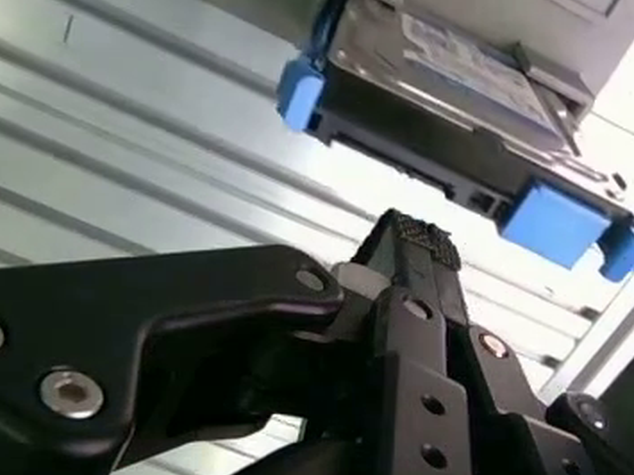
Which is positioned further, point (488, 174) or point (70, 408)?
point (488, 174)

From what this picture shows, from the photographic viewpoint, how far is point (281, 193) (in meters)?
0.387

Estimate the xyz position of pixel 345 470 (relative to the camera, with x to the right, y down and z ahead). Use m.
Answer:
(0.004, 0.029, 0.087)

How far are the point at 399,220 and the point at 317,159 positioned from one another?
0.684ft

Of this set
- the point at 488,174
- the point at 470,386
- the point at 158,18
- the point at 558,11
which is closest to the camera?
the point at 470,386

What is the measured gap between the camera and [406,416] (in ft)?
0.292

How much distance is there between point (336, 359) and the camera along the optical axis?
0.375ft

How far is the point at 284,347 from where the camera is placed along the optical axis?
4.32 inches

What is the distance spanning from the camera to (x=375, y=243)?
172 mm

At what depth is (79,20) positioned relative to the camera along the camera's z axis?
1.163 ft

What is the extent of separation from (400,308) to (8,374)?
0.221 ft

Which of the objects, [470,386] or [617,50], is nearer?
[470,386]

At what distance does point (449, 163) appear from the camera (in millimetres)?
205

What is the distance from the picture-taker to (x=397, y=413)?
0.089 metres

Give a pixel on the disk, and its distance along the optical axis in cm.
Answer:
(447, 70), 24.4 cm

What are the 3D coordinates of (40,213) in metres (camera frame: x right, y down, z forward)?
(-0.154, -0.013, 0.406)

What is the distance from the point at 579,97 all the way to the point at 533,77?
0.022 m

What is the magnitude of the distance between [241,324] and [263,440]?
38.9 cm
